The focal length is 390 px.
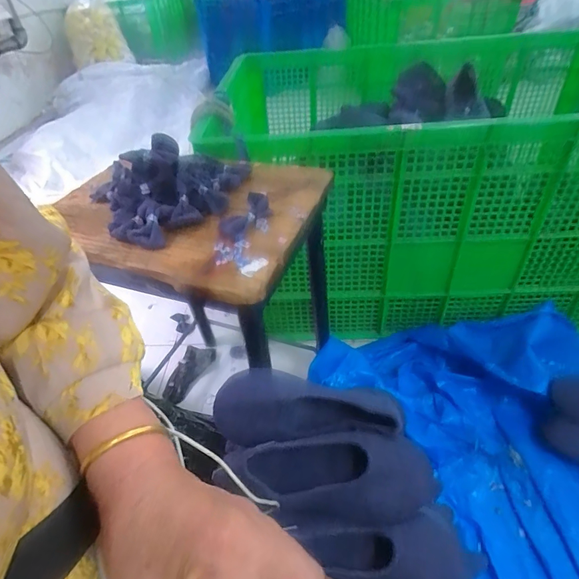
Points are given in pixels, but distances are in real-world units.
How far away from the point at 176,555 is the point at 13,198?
0.205 m

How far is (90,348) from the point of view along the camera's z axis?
257 mm

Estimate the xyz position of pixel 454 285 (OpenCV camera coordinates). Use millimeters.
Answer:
(379, -8, 897)

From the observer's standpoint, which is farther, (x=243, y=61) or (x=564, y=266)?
(x=243, y=61)

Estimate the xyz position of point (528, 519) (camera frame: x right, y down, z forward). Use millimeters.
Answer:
(416, 401, 679)

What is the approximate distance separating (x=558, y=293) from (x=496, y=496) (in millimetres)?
486

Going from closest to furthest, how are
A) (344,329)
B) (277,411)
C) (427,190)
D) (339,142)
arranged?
(277,411)
(339,142)
(427,190)
(344,329)

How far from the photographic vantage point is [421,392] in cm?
88.5

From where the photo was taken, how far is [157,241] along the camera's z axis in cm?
47.2

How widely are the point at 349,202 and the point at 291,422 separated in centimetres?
44.2

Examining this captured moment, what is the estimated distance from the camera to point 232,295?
0.407m

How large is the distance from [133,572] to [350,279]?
2.428 ft

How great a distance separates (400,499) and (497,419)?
0.486 metres

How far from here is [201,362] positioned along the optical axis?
0.992 metres

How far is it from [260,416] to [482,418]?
584 mm

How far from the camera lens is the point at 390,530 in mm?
438

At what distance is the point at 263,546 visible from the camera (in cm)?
20.4

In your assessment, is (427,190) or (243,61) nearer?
(427,190)

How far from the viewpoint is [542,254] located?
2.729ft

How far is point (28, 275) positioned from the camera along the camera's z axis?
0.763 feet

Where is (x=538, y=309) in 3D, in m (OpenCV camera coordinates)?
(0.559, 0.046, 0.875)

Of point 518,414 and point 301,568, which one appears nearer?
point 301,568

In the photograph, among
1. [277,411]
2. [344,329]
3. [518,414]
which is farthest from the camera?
[344,329]
